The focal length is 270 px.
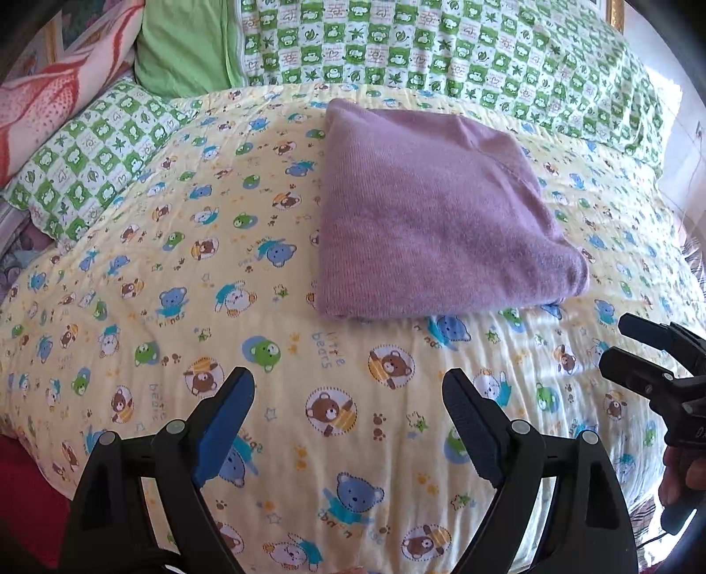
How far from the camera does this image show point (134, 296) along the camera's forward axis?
0.204 m

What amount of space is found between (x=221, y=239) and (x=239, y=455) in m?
0.197

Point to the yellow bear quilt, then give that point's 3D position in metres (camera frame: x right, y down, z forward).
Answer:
(329, 349), at (-0.012, 0.037, 0.184)

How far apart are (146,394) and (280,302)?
0.132m

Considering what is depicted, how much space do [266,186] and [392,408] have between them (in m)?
0.269

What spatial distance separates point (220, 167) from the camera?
318 mm

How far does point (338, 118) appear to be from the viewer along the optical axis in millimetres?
258

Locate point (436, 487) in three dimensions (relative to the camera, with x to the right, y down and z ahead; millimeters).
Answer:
(53, 114, 127)

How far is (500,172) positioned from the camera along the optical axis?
222 millimetres

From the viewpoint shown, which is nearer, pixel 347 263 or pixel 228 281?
pixel 347 263

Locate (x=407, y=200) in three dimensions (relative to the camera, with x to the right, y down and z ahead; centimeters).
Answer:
(4.5, -7.1, 19.1)

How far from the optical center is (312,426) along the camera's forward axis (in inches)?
5.95

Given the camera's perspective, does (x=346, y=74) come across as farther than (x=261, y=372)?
Yes

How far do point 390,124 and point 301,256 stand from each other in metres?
0.202

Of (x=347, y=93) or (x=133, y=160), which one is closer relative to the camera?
(x=133, y=160)

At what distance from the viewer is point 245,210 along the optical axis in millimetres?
270

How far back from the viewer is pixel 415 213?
7.46 inches

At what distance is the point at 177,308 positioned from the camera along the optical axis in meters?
0.199
